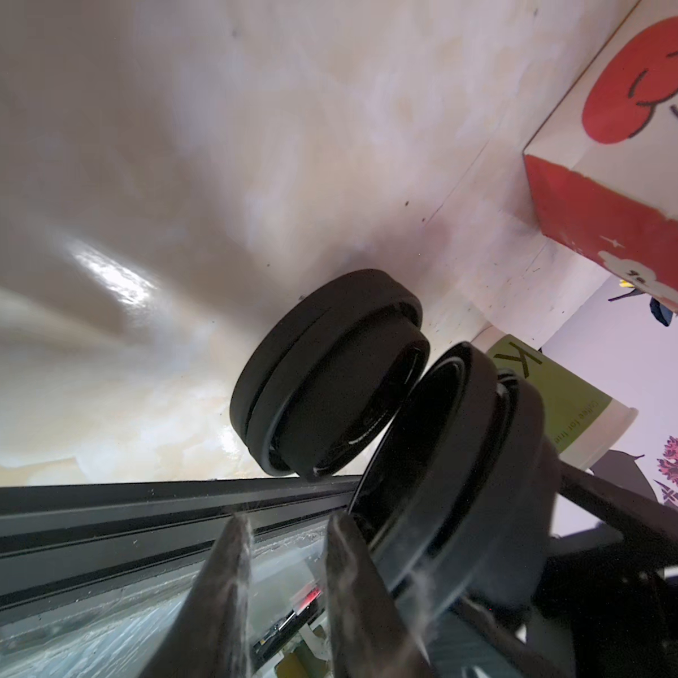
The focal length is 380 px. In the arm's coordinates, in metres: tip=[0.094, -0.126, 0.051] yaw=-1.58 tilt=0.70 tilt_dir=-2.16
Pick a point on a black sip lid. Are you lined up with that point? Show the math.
Black sip lid: at (442, 447)
Going straight down, the gripper lands at: (191, 392)
Offset right in the picture ≈ 0.041 m
Offset up in the picture ≈ 0.015 m (as if seen from straight overhead; perspective puts the point's pixel below the landing spot)
Picture right, in the arm's axes = (cos(yaw), sin(yaw)) = (cos(-1.58), sin(-1.58)) = (-0.009, -1.000)
Picture up, in the arm's axes = (-sin(yaw), cos(yaw)) = (1.000, -0.009)
Move = offset right × picture right + offset up × picture up = 0.041 × (-0.009, -1.000) + 0.015 × (1.000, -0.009) = (0.015, -0.041) m
Goal = tip + move = (0.094, -0.126) + (0.015, -0.041) = (0.109, -0.167) m
Distance to move = √(0.015² + (-0.041)²) = 0.044 m
Lined up (within 0.02 m)? 0.044 ≥ 0.02, so no
